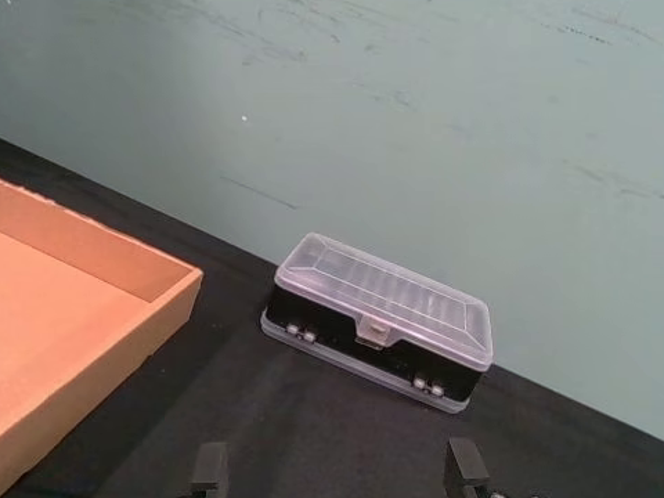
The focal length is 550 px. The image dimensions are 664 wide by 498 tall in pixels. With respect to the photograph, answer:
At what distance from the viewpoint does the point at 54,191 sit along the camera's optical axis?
0.454 metres

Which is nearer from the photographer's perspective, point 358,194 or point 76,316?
point 76,316

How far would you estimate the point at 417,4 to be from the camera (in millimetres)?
631

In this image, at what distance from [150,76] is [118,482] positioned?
0.637 meters

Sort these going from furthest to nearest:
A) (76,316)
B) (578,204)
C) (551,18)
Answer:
(578,204), (551,18), (76,316)

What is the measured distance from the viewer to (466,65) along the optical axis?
25.08 inches

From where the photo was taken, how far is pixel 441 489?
1.022 ft

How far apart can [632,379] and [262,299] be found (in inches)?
20.67

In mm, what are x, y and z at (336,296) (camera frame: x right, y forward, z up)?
(3, 365, -32)

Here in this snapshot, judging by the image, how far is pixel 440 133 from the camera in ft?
2.189

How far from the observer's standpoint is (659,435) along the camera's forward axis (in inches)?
28.14

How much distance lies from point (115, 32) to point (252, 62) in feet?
0.690

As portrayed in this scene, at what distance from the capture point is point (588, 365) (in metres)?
0.707

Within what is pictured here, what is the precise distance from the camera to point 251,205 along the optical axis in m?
0.769

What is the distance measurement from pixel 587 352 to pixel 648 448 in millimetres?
283

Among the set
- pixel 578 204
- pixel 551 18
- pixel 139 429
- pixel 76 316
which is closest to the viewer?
pixel 139 429

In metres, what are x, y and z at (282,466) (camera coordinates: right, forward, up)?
(-0.026, 0.283, -0.116)

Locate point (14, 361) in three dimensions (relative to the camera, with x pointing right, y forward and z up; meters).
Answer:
(-0.169, 0.276, -0.060)

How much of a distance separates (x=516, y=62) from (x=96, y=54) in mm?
562

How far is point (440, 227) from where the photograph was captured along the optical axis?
27.72 inches

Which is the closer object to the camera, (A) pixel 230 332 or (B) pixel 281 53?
(A) pixel 230 332

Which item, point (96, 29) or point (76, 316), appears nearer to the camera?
point (76, 316)

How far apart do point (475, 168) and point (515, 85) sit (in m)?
0.101
